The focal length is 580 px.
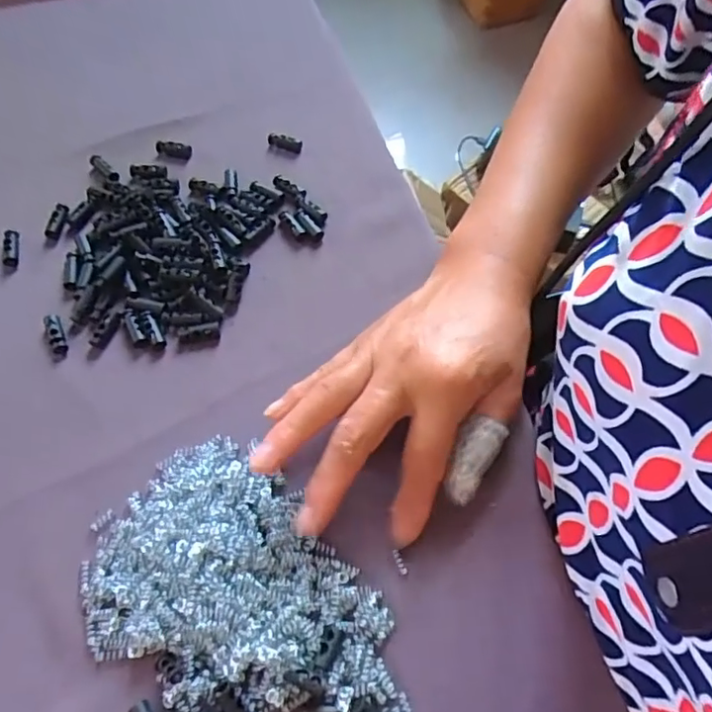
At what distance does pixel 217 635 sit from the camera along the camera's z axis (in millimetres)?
265

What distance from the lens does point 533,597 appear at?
0.281 metres

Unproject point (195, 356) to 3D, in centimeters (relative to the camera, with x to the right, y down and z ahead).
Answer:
(-9.6, 0.0, 35.0)

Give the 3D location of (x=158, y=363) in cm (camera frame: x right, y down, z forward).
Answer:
(-11.7, 0.4, 34.7)

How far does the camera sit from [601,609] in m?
0.264

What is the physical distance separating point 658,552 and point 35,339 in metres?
0.344

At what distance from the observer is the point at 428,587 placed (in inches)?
11.28

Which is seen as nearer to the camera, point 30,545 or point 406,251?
point 30,545

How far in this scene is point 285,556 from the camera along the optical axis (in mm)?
288

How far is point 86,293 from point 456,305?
0.736 feet

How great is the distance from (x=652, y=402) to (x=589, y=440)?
44mm

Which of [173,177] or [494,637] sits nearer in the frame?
[494,637]

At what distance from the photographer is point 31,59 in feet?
1.673

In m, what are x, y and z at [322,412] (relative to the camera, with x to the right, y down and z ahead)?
(-0.016, 0.027, 0.275)

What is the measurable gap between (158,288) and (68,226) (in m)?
0.088

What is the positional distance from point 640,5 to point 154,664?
1.315ft

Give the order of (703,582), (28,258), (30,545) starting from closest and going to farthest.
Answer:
(703,582) → (30,545) → (28,258)

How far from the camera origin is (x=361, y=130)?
446mm

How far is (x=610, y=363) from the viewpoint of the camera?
0.225 m

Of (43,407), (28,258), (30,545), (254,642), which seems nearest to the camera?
(254,642)

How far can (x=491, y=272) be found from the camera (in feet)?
1.029

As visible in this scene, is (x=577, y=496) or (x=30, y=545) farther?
(x=30, y=545)

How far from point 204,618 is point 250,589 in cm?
2.4
